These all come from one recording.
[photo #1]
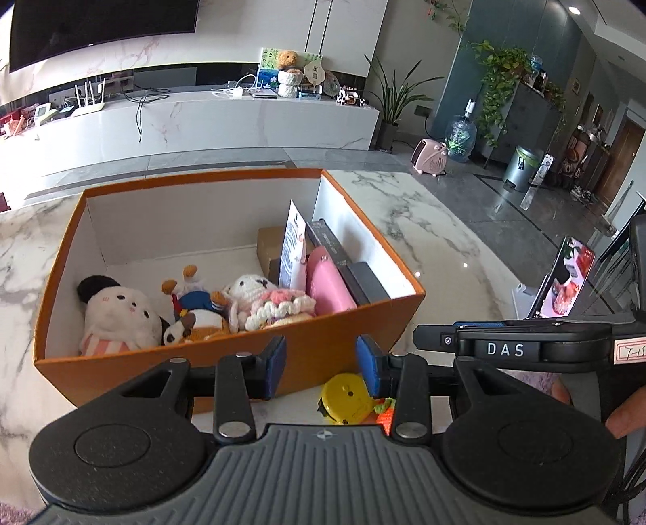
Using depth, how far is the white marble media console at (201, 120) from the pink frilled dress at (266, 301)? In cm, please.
156.3
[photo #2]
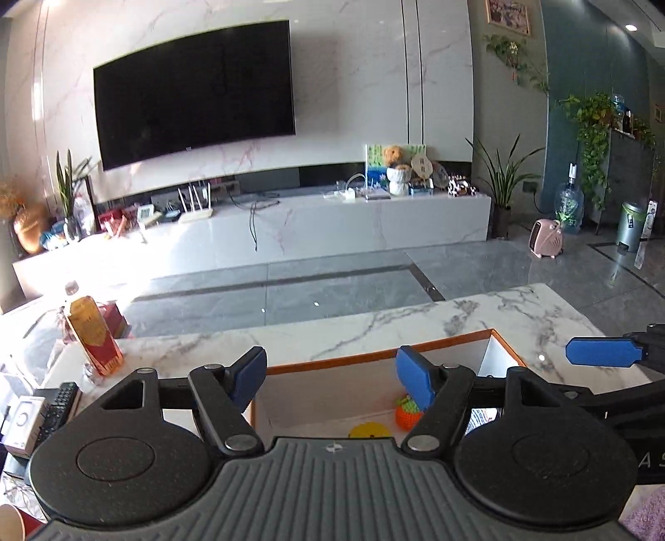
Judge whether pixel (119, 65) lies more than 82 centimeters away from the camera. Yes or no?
Yes
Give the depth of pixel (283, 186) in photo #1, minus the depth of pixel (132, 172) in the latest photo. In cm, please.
-121.4
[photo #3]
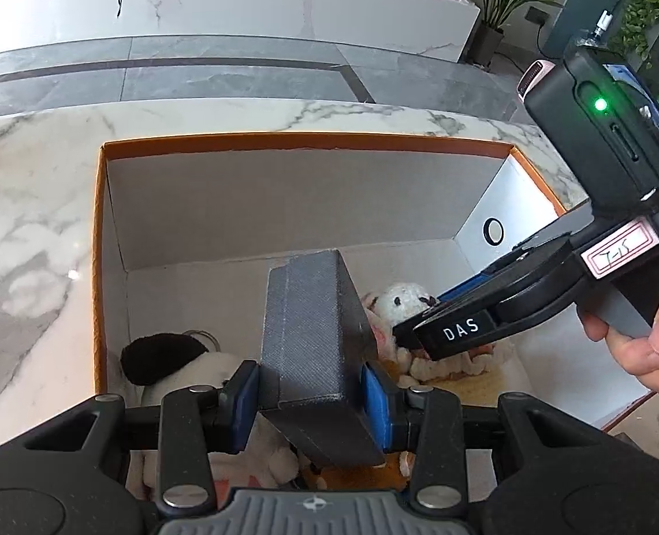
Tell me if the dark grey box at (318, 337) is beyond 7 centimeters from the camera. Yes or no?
Yes
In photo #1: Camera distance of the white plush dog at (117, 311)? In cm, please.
20.7
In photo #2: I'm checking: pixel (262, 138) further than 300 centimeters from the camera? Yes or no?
No
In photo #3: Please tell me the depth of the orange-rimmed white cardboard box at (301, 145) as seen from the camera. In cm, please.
24.9
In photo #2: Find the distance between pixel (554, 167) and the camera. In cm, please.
196.4
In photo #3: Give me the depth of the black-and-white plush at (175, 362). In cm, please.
19.1
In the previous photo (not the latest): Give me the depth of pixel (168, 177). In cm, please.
164.2
